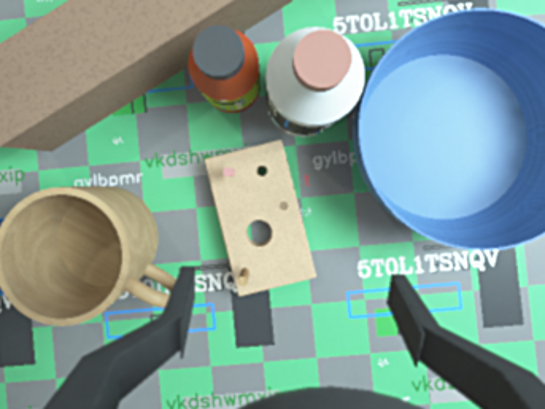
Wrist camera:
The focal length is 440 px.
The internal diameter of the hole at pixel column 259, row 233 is 2.1 cm.
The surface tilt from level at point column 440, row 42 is 72 deg.
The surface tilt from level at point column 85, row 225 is 0 deg.
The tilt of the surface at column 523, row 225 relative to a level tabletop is 84 deg.
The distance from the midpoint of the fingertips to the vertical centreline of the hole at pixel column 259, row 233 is 1.6 cm.
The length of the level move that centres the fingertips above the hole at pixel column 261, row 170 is 4.6 cm.
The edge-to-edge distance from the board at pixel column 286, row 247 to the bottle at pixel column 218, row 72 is 3.1 cm.
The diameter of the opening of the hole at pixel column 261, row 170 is 0.9 cm.
